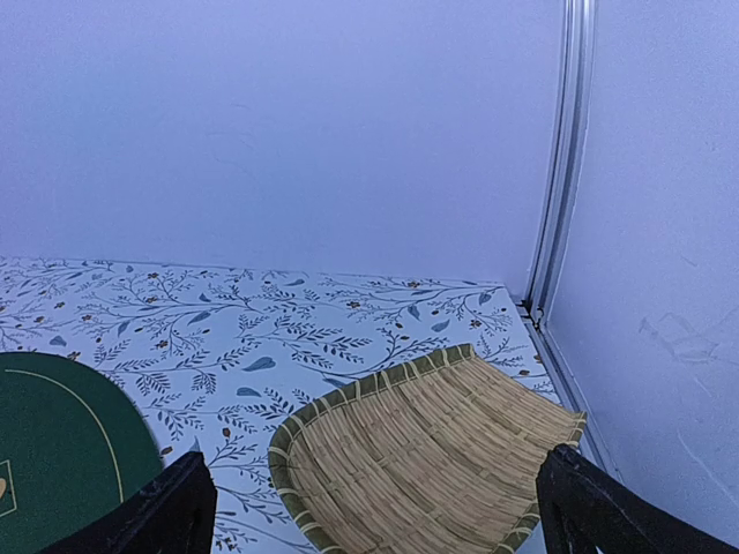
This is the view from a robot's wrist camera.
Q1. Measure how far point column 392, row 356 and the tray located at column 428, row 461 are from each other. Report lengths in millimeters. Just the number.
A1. 136

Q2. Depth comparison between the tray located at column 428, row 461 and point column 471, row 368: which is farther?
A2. point column 471, row 368

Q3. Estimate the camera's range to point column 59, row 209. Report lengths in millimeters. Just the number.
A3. 510

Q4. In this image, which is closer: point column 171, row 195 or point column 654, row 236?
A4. point column 654, row 236

